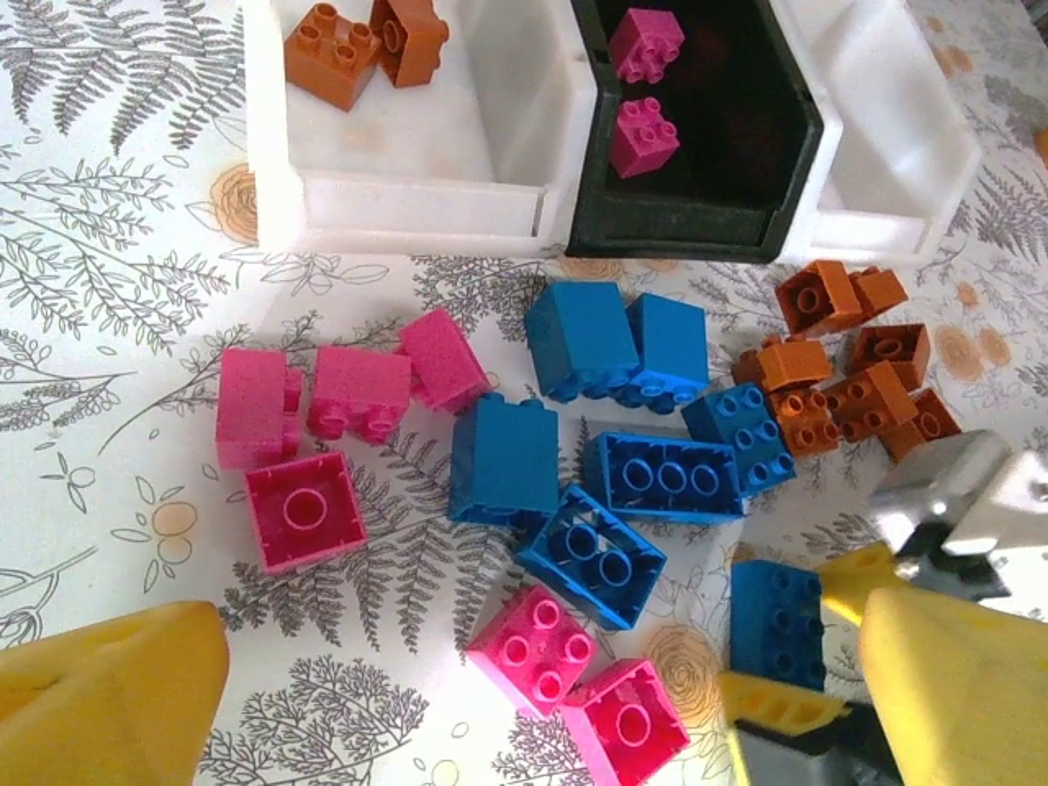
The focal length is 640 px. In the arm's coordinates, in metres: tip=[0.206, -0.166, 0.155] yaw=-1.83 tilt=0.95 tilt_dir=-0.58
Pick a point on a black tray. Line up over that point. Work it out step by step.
Black tray: at (690, 230)
Going straight down, the gripper lands at: (372, 661)
Error right in the picture ≈ 0.120 m
Error up in the picture ≈ 0.184 m
Picture right, in the arm's axes = (cos(yaw), sin(yaw)) = (cos(-1.83), sin(-1.83)) = (-0.256, -0.967)
Picture up, in the arm's axes = (-sin(yaw), cos(yaw)) = (0.967, -0.256)
Move = error right × picture right + error up × picture up = 0.120 × (-0.256, -0.967) + 0.184 × (0.967, -0.256) = (0.147, -0.163) m
New position = tip + move = (0.206, -0.166) + (0.147, -0.163) = (0.353, -0.329) m
Distance to move = √(0.147² + (-0.163)²) = 0.219 m
Lined up to begin with (within 0.02 m)? 0.219 ≥ 0.02, so no
